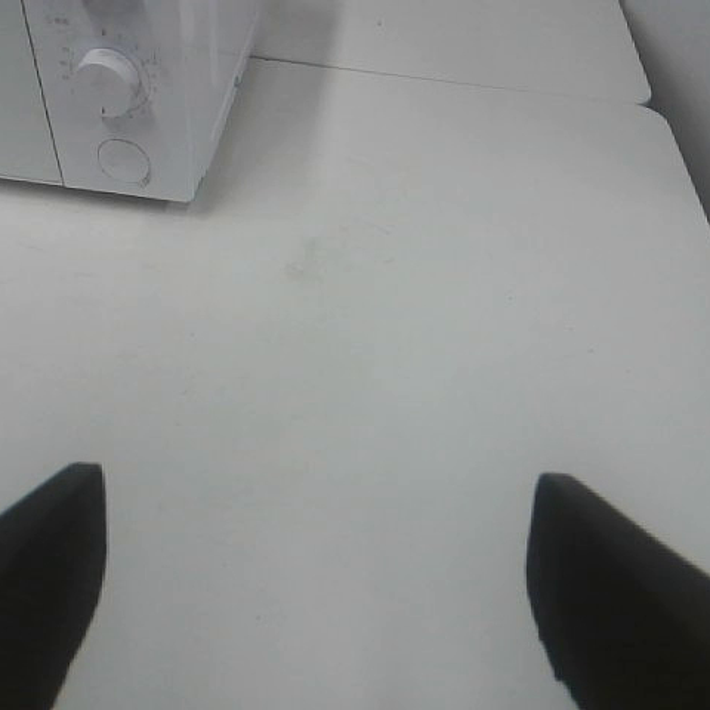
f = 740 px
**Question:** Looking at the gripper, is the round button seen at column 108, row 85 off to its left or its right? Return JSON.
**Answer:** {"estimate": "left"}

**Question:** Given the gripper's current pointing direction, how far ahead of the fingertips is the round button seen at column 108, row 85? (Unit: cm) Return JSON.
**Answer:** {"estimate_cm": 36.3}

